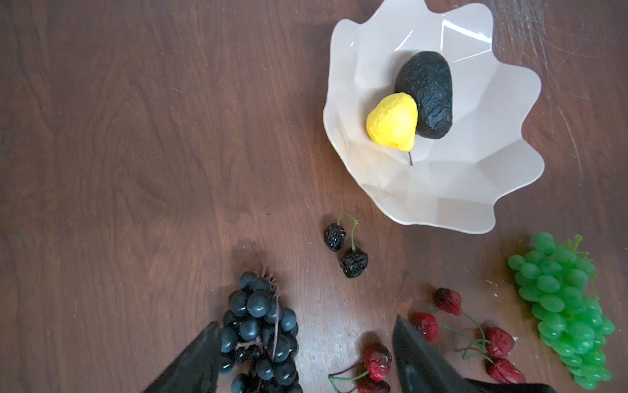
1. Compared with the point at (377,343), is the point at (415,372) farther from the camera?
No.
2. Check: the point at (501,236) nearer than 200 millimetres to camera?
No.
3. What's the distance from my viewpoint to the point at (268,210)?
252 millimetres.
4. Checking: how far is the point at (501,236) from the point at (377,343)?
215 millimetres.
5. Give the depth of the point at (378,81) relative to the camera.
276 millimetres.
